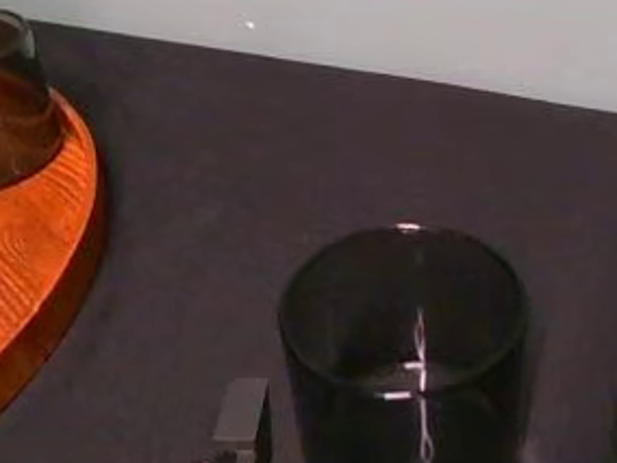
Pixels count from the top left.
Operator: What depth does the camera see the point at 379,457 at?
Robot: That's 22cm.
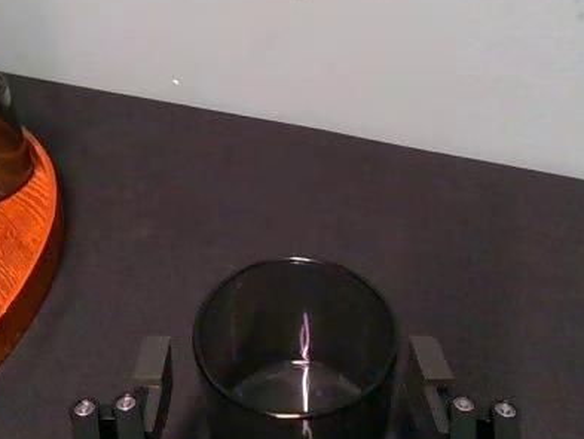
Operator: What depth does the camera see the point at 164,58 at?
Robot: That's 42cm.
